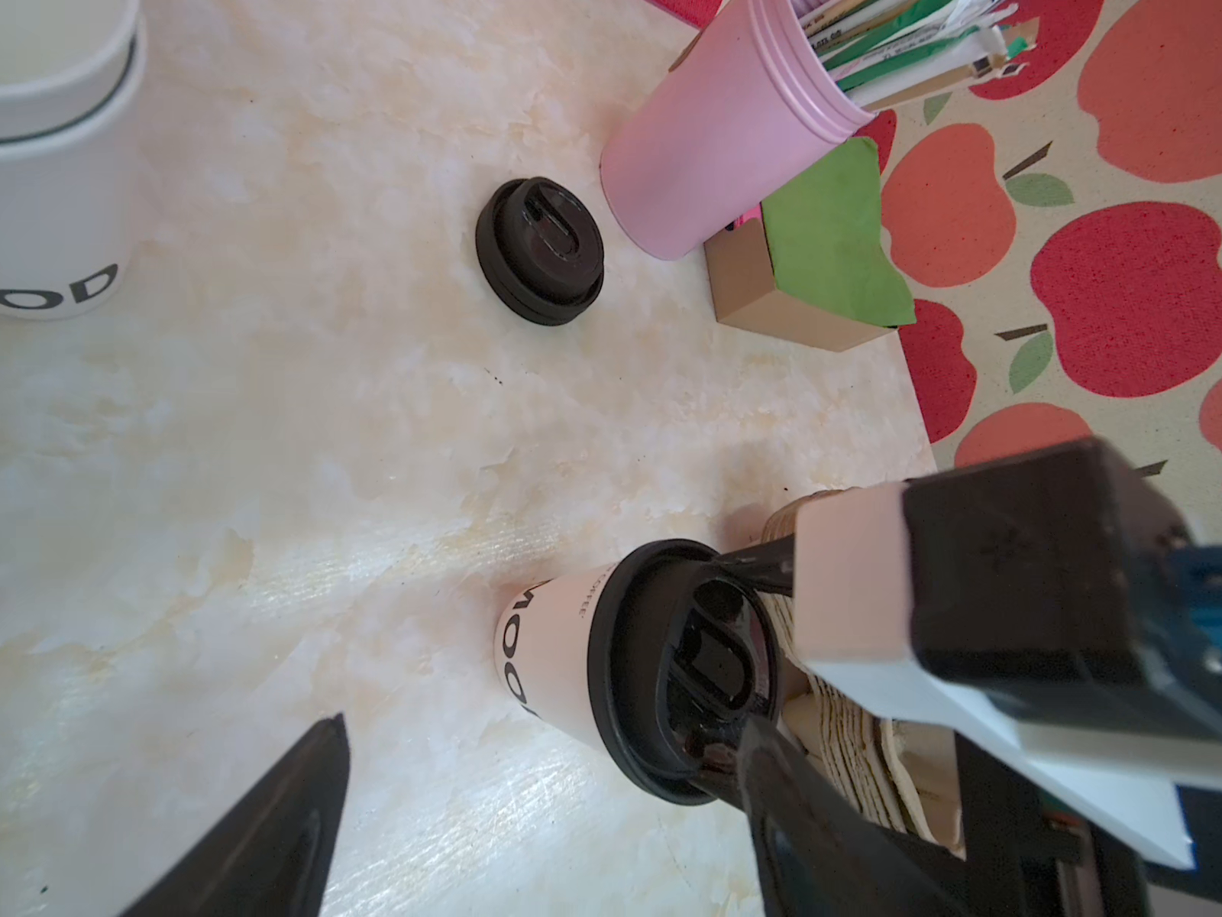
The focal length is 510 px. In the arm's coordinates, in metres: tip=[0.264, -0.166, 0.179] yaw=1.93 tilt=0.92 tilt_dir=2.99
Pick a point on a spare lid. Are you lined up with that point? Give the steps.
Spare lid: pixel (538, 251)
Where the gripper would land, going straight down: (339, 668)
Offset right in the picture ≈ 0.082 m
Offset up in the picture ≈ 0.216 m
Picture right, in the arm's axes = (cos(yaw), sin(yaw)) = (cos(1.93), sin(1.93)) = (-0.352, 0.936)
Picture up, in the arm's axes = (-sin(yaw), cos(yaw)) = (-0.936, -0.352)
Move = offset right × picture right + offset up × picture up = 0.082 × (-0.352, 0.936) + 0.216 × (-0.936, -0.352) = (-0.231, 0.001) m
Target = tip + move = (0.264, -0.166) + (-0.231, 0.001) = (0.033, -0.165) m
Distance to move = √((-0.231)² + 0.001²) = 0.231 m
Lined up (within 0.02 m)? 0.231 ≥ 0.02, so no
